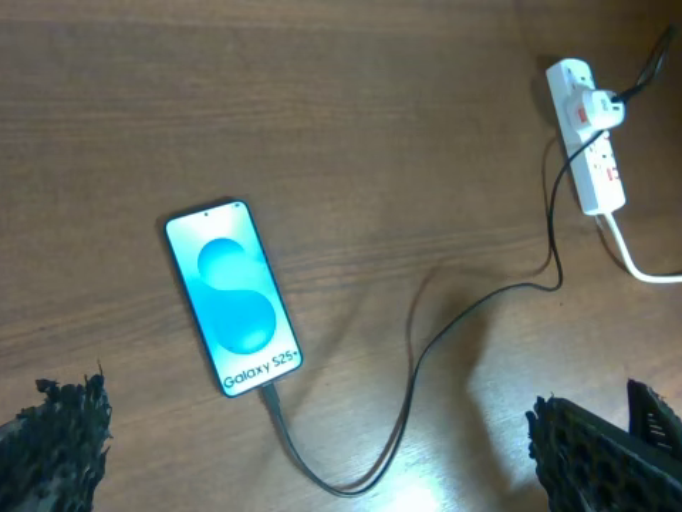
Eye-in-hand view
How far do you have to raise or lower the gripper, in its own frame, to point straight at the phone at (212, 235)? down: 0.086 meters
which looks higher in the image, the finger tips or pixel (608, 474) the finger tips
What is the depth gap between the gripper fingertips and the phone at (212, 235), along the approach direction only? 0.294 meters
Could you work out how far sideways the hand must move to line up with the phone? left: 0.100 meters
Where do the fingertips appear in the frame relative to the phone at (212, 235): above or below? below
